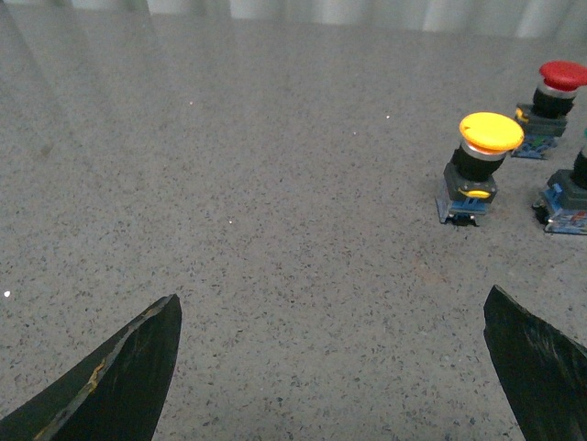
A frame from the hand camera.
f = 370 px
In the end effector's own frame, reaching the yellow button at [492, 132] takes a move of 4.5in to the right, 0.2in up and 5.8in forward.
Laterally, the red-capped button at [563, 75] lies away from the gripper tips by 8.0in to the right.
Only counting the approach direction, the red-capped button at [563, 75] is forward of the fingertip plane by 8.9in.
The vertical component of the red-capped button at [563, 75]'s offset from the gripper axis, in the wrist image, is 1.1in up.
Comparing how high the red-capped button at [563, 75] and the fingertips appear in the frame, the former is higher.
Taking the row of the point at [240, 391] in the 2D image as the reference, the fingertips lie above it.
